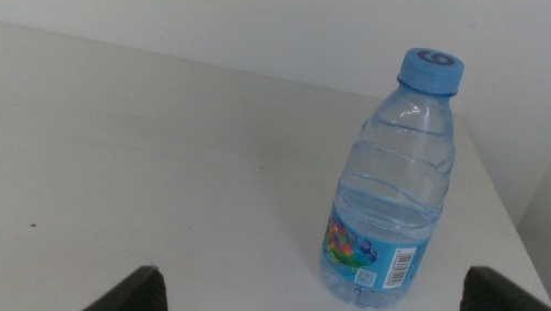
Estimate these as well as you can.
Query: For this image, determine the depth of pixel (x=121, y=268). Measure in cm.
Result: 31.6
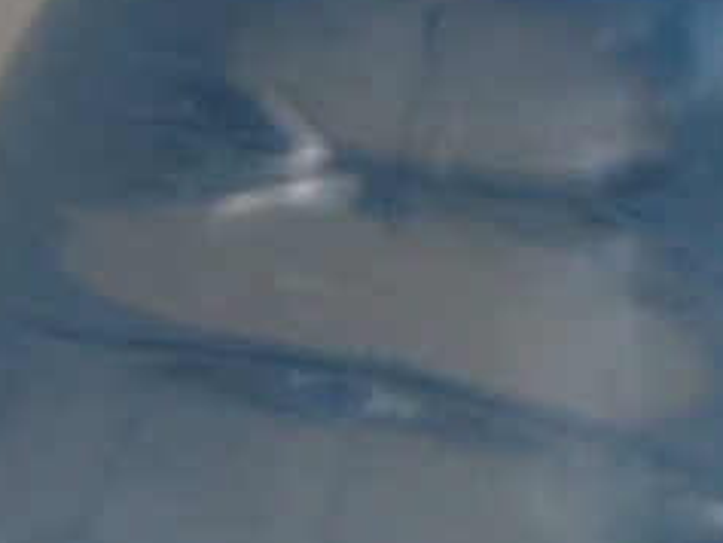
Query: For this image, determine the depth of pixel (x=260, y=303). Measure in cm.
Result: 27.7
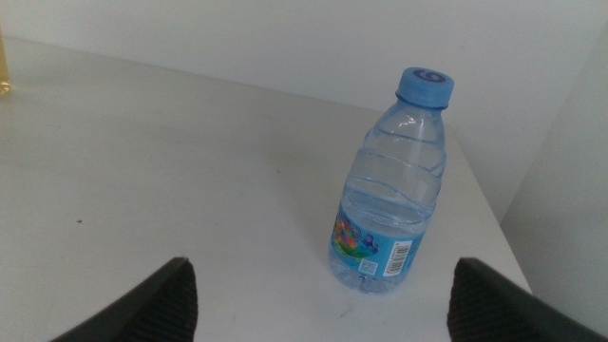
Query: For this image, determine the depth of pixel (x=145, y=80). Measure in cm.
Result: 55.8
